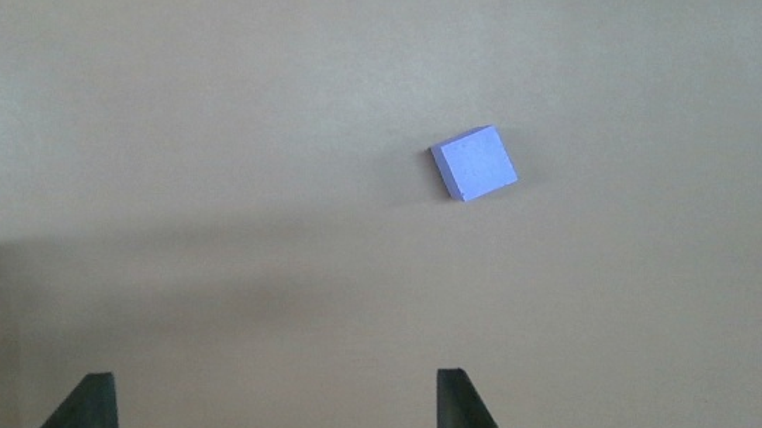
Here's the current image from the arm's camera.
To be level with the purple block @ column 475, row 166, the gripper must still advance 387 millimetres.
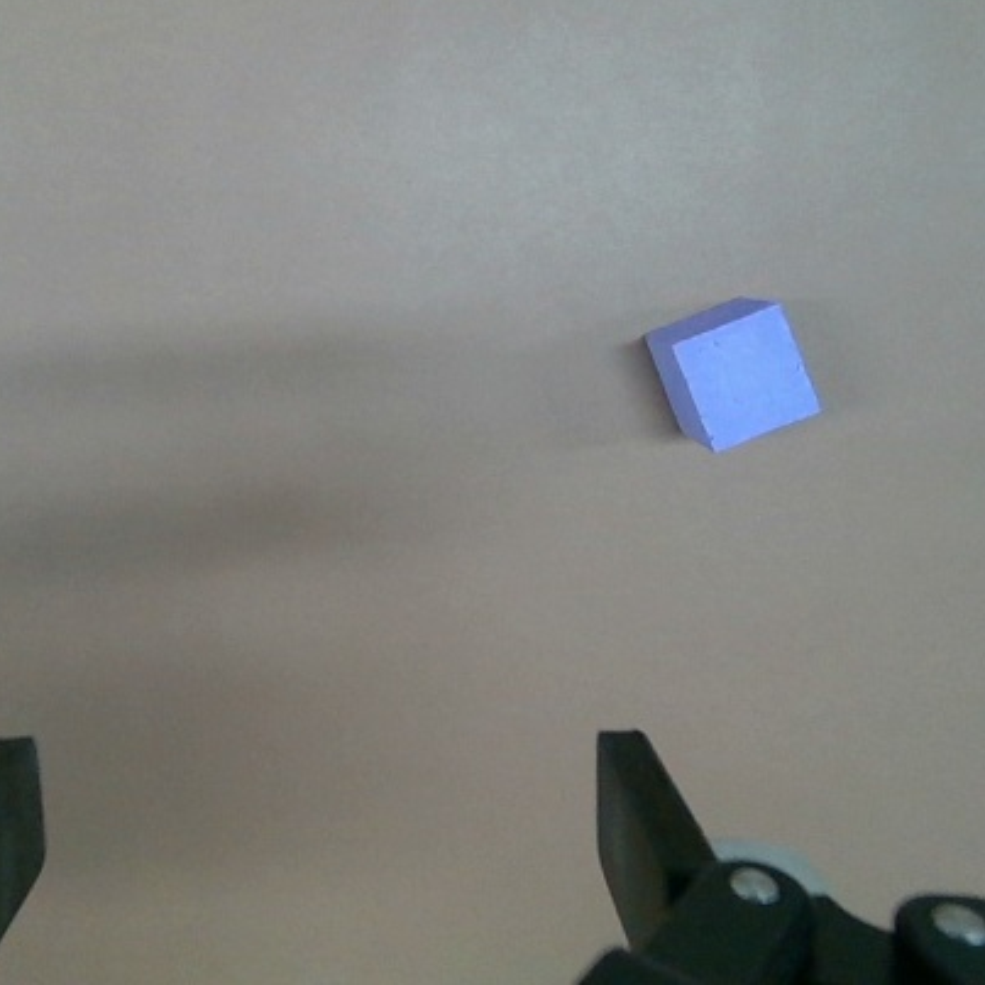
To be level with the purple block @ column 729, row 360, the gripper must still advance 321 millimetres.
